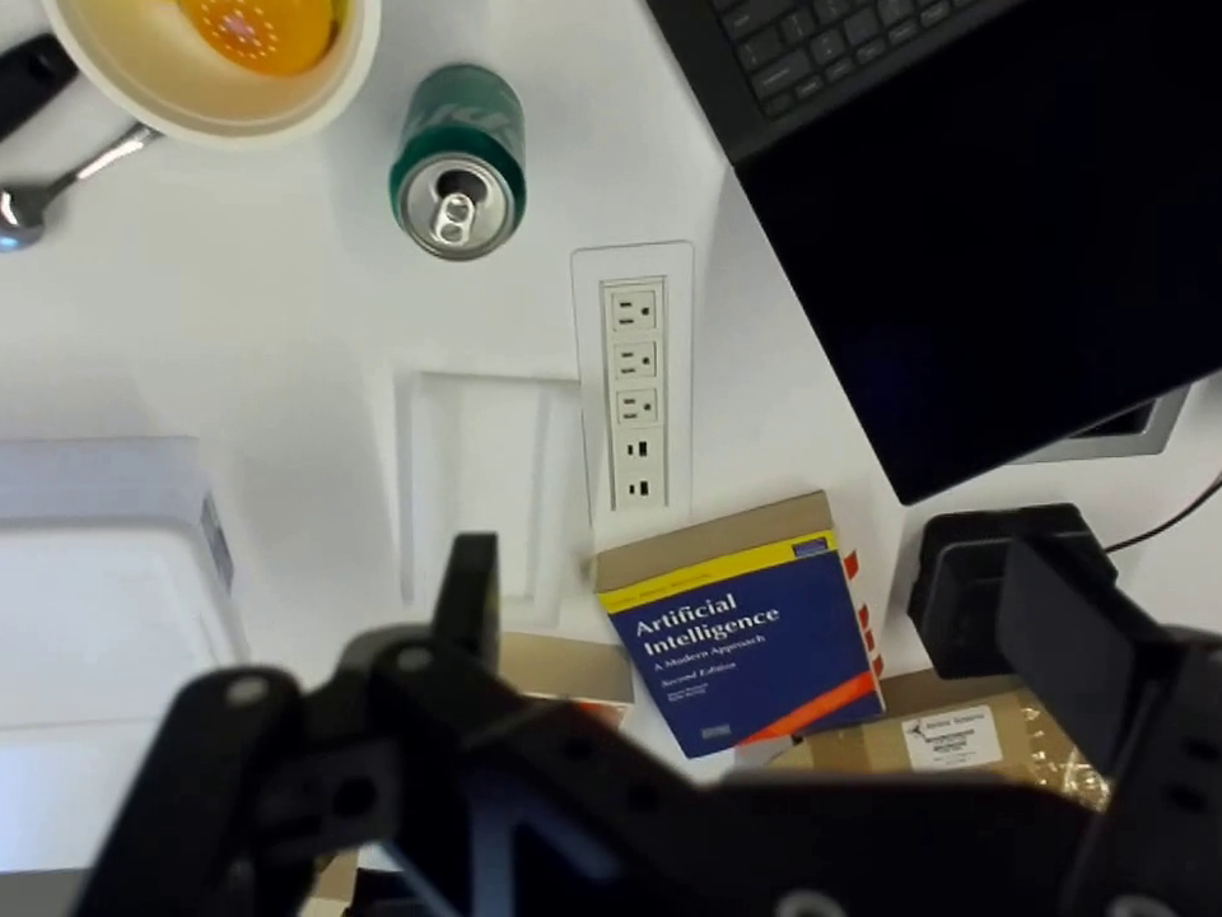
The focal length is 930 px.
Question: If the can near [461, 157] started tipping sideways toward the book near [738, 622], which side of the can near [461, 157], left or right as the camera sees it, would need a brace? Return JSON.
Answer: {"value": "right"}

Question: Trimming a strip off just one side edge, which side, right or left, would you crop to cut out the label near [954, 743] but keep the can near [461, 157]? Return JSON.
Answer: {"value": "right"}

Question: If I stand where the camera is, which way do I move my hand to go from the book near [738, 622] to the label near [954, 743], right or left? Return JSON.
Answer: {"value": "right"}

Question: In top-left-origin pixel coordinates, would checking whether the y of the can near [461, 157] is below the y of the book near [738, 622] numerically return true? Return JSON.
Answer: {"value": "yes"}

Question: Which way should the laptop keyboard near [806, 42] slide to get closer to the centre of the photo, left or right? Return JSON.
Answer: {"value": "left"}

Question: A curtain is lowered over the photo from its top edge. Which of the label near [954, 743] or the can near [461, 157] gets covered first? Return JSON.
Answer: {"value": "the can"}

